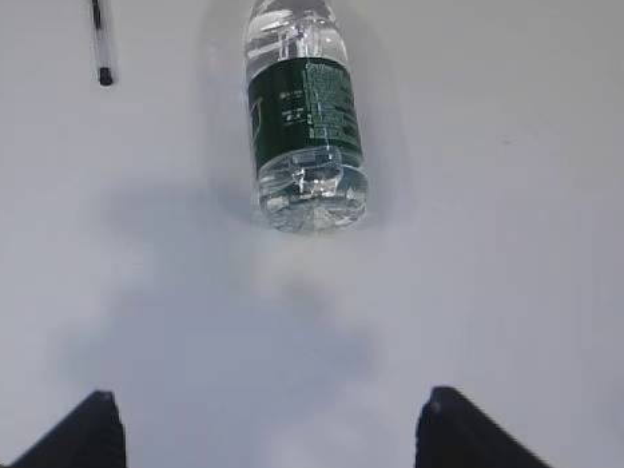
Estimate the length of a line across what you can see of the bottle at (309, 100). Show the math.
Real span ≈ 5.8 cm
Endpoints: (247, 109), (353, 94)
Span in pixels = sqrt((353 - 247)^2 + (109 - 94)^2) = 107 px
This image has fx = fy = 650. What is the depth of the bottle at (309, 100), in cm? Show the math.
Depth = focal length * real span / span in pixels = 650 * 5.8 / 107 = 35.2 cm
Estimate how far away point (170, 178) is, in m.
0.393
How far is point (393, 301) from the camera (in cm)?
37.1
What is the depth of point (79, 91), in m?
0.410
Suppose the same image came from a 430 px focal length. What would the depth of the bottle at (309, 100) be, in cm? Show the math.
Depth = focal length * real span / span in pixels = 430 * 5.8 / 107 = 23.3 cm
